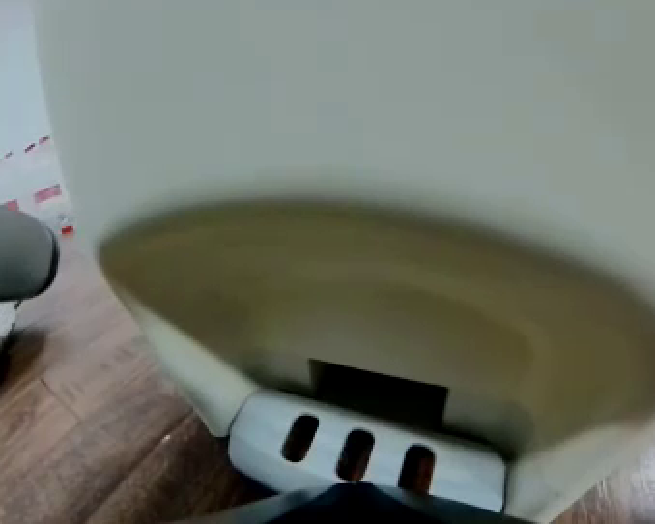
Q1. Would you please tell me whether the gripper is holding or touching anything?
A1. The gripper's dark tip is right by the slotted part, possibly touching it, but it doesn't appear to be holding anything.

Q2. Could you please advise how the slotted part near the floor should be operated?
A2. Press down gently from above

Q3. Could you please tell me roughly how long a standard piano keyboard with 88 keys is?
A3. A standard 88-key piano keyboard is roughly 1.2 metres long.

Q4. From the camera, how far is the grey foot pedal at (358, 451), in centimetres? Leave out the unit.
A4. 9.9

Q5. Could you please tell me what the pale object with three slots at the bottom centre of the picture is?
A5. A foot pedal

